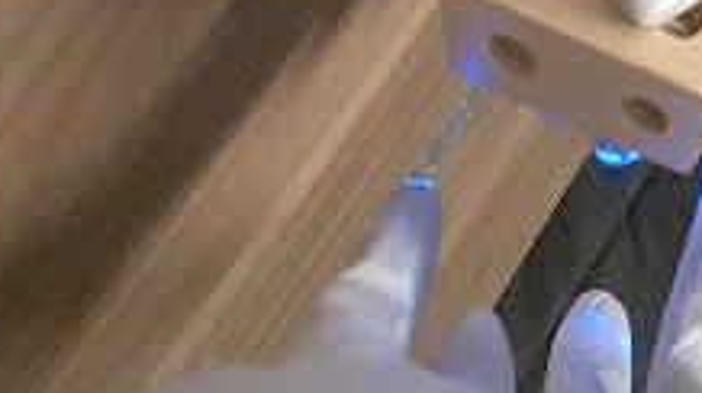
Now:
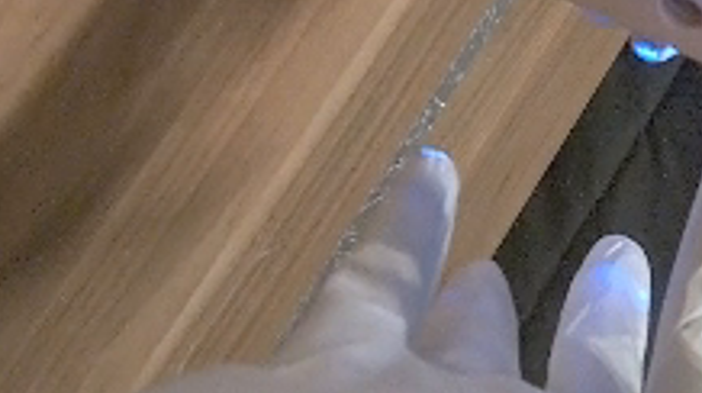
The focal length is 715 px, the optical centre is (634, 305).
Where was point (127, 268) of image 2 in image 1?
[43, 391]
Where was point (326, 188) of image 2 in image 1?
[282, 289]
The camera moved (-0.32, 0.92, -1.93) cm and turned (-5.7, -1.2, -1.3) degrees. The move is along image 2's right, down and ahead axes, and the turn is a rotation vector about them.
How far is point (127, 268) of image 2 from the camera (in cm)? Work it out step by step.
Same point in image 1: (43, 391)
Lens distortion: small, but non-square pixels can throw off triangulation
Depth ≈ 22.9 cm
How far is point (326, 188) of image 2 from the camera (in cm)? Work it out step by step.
Same point in image 1: (282, 289)
Lens distortion: small, but non-square pixels can throw off triangulation
Depth ≈ 31.6 cm
